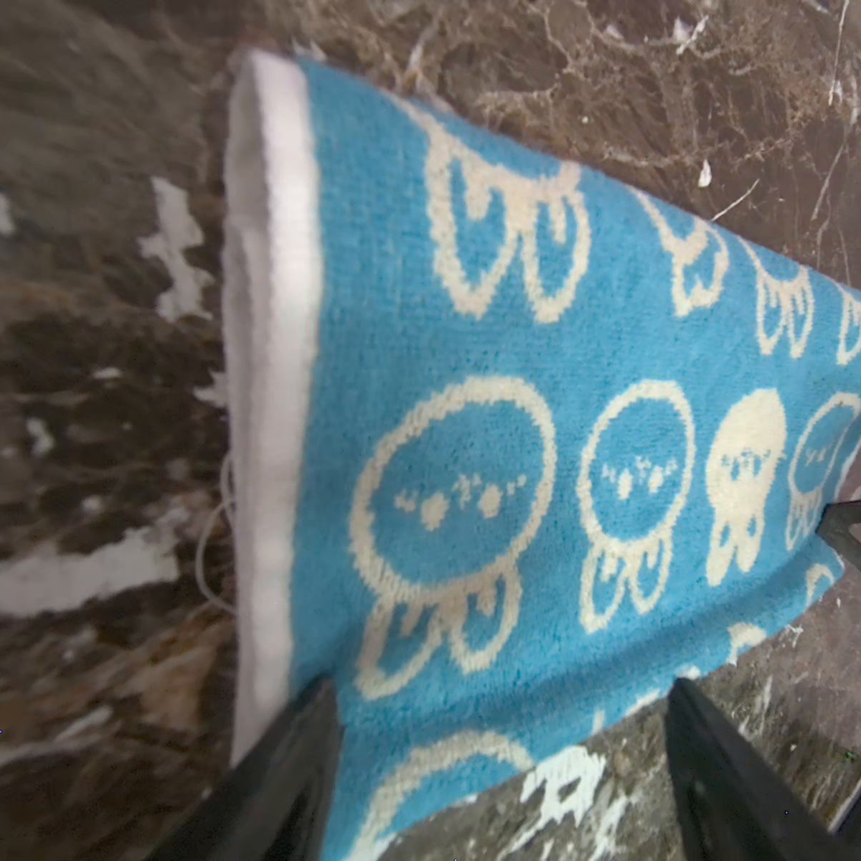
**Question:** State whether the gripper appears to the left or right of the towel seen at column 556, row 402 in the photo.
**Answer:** Left.

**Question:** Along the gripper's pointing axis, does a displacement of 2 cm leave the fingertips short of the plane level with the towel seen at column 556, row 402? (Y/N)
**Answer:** Y.

